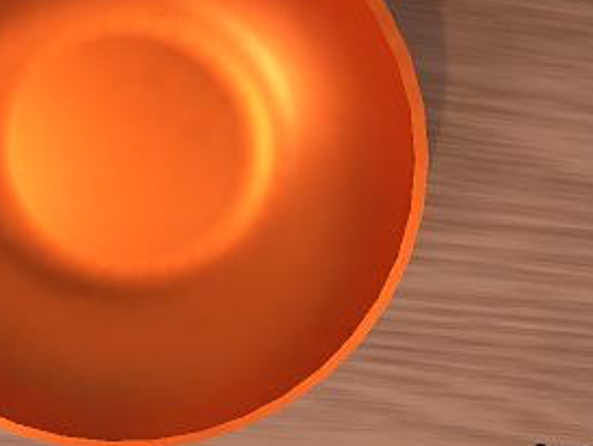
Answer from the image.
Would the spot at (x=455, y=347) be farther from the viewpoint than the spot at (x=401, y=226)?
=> Yes
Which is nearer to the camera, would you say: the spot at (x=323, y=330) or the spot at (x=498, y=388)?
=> The spot at (x=323, y=330)
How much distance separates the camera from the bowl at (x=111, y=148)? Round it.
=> 22 centimetres
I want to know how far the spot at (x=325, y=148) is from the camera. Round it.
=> 22 centimetres
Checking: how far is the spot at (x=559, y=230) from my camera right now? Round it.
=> 25 centimetres
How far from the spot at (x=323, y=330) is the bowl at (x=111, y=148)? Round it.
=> 7 centimetres
